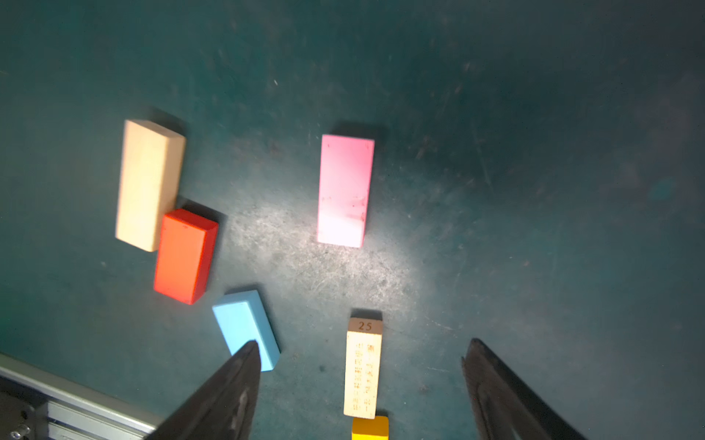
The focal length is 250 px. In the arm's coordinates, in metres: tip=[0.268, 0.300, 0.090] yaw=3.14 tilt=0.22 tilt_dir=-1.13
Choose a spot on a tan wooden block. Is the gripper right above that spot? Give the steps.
Tan wooden block: at (363, 352)
Spot straight below the gripper: (368, 262)
Offset right in the picture ≈ -0.002 m
Offset up in the picture ≈ -0.059 m
Picture right, in the arm's axes = (cos(yaw), sin(yaw)) = (cos(3.14), sin(3.14)) = (-1.000, 0.002)
Picture up, in the arm's axes = (-sin(yaw), cos(yaw)) = (-0.002, -1.000)
Move = offset right * picture right + offset up * picture up = -0.002 * (-1.000, 0.002) + (-0.059) * (-0.002, -1.000) = (0.002, 0.059) m
New position = tip + move = (0.268, 0.300) + (0.002, 0.059) = (0.270, 0.359) m
Distance to move = sqrt(0.002^2 + 0.059^2) = 0.059 m
Lined up (within 0.02 m)? 0.059 >= 0.02, so no
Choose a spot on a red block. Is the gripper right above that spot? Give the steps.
Red block: at (189, 233)
Spot straight below the gripper: (368, 262)
Offset right in the picture ≈ -0.116 m
Offset up in the picture ≈ 0.022 m
Picture right, in the arm's axes = (cos(yaw), sin(yaw)) = (cos(3.14), sin(3.14)) = (-1.000, 0.002)
Picture up, in the arm's axes = (-sin(yaw), cos(yaw)) = (-0.002, -1.000)
Move = offset right * picture right + offset up * picture up = -0.116 * (-1.000, 0.002) + 0.022 * (-0.002, -1.000) = (0.116, -0.022) m
New position = tip + move = (0.268, 0.300) + (0.116, -0.022) = (0.384, 0.278) m
Distance to move = sqrt(0.116^2 + (-0.022)^2) = 0.118 m
Lined up (within 0.02 m)? 0.118 >= 0.02, so no
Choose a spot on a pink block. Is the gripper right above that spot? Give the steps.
Pink block: at (346, 153)
Spot straight below the gripper: (368, 262)
Offset right in the picture ≈ -0.012 m
Offset up in the picture ≈ 0.070 m
Picture right, in the arm's axes = (cos(yaw), sin(yaw)) = (cos(3.14), sin(3.14)) = (-1.000, 0.002)
Picture up, in the arm's axes = (-sin(yaw), cos(yaw)) = (-0.002, -1.000)
Move = offset right * picture right + offset up * picture up = -0.012 * (-1.000, 0.002) + 0.070 * (-0.002, -1.000) = (0.012, -0.070) m
New position = tip + move = (0.268, 0.300) + (0.012, -0.070) = (0.280, 0.230) m
Distance to move = sqrt(0.012^2 + (-0.070)^2) = 0.071 m
Lined up (within 0.02 m)? 0.071 >= 0.02, so no
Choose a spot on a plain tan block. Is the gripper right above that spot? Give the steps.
Plain tan block: at (152, 145)
Spot straight below the gripper: (368, 262)
Offset right in the picture ≈ -0.128 m
Offset up in the picture ≈ 0.074 m
Picture right, in the arm's axes = (cos(yaw), sin(yaw)) = (cos(3.14), sin(3.14)) = (-1.000, 0.002)
Picture up, in the arm's axes = (-sin(yaw), cos(yaw)) = (-0.002, -1.000)
Move = offset right * picture right + offset up * picture up = -0.128 * (-1.000, 0.002) + 0.074 * (-0.002, -1.000) = (0.128, -0.074) m
New position = tip + move = (0.268, 0.300) + (0.128, -0.074) = (0.396, 0.226) m
Distance to move = sqrt(0.128^2 + (-0.074)^2) = 0.148 m
Lined up (within 0.02 m)? 0.148 >= 0.02, so no
